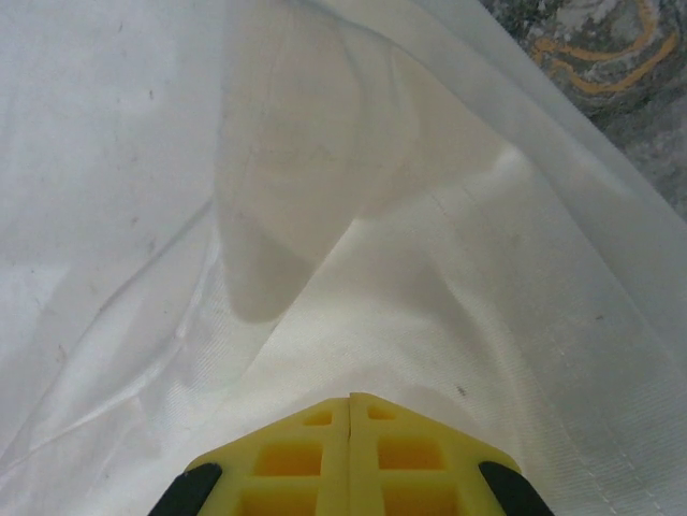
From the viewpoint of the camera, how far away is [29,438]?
21.1 cm

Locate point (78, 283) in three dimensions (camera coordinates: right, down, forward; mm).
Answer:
(-114, 11, 179)

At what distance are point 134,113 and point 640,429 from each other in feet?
0.555

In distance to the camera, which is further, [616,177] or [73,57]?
[73,57]

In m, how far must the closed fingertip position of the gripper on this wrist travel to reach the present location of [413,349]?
0.025

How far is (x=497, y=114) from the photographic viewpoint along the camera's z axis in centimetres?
8.9

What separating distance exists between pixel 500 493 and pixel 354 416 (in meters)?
0.031

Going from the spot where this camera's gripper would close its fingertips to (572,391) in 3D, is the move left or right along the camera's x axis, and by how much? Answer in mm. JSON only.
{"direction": "right", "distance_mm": 49}

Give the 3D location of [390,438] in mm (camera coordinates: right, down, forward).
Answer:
(8, 31, 72)

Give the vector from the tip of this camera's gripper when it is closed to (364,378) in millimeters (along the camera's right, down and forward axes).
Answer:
(4, -2, 21)

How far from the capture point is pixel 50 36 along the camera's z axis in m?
0.156

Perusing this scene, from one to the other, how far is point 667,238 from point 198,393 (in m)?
0.137

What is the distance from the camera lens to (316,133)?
0.107 metres

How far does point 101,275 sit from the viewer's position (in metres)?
0.170

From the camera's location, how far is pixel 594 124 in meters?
0.083

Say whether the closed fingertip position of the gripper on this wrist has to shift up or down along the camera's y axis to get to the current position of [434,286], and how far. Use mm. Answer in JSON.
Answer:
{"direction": "up", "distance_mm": 29}

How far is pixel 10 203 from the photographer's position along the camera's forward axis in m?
0.193

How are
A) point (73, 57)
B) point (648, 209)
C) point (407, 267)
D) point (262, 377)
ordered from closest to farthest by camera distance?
1. point (648, 209)
2. point (407, 267)
3. point (262, 377)
4. point (73, 57)

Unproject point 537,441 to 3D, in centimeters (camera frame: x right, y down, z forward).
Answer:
(4.4, 4.2, 9.6)

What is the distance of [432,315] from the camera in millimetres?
103

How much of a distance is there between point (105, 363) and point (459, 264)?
15.3cm

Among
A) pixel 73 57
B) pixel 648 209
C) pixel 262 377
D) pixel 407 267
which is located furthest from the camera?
pixel 73 57

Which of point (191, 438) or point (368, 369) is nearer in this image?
point (368, 369)

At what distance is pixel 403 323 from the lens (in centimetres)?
10.7

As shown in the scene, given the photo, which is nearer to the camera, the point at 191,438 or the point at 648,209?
the point at 648,209

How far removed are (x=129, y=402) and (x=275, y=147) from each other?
120 mm

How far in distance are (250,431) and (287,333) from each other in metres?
0.041
